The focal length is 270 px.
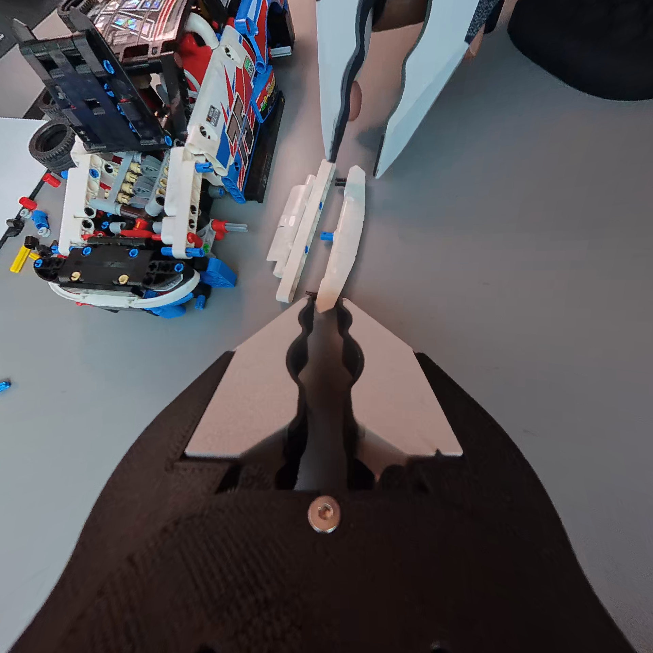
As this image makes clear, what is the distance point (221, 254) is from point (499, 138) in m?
0.191

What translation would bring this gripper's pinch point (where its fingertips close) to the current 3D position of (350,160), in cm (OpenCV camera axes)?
(1.6, -9.9, 3.4)

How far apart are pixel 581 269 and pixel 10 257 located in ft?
1.291

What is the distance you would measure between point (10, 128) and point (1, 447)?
12.13 inches

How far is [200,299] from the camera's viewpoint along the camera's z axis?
6.62 inches

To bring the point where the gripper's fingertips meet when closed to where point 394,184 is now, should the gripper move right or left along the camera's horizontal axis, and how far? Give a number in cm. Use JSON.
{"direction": "right", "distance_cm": 4.3}

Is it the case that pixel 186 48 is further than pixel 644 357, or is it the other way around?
pixel 186 48

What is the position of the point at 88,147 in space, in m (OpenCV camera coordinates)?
(-0.140, -0.105, 0.161)

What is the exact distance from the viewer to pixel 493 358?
134 millimetres

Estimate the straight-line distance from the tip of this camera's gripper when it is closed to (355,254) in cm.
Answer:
3.6

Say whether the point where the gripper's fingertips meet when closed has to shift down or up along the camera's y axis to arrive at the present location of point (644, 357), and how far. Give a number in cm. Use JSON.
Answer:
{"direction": "down", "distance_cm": 2.9}

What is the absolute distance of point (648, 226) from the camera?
0.138 m

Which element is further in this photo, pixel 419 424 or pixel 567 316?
pixel 567 316

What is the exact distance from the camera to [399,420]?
0.237ft

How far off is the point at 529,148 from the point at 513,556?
0.207 meters

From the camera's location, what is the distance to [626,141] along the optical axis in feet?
0.502

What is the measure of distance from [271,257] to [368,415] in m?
0.126

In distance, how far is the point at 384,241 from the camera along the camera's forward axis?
0.539 feet

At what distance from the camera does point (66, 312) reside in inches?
7.61

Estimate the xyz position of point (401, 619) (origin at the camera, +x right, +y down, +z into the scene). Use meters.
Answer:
(0.011, 0.042, 0.039)

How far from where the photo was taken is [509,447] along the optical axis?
66 mm

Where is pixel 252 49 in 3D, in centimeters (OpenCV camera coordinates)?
(-5.0, -18.9, 18.6)

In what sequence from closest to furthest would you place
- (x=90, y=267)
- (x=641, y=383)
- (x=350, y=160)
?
(x=641, y=383)
(x=90, y=267)
(x=350, y=160)

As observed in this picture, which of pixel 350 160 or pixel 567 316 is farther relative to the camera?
pixel 350 160

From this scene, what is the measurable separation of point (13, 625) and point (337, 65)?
1.067 ft

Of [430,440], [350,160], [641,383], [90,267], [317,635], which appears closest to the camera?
[317,635]

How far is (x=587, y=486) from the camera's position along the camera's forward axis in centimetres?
11.3
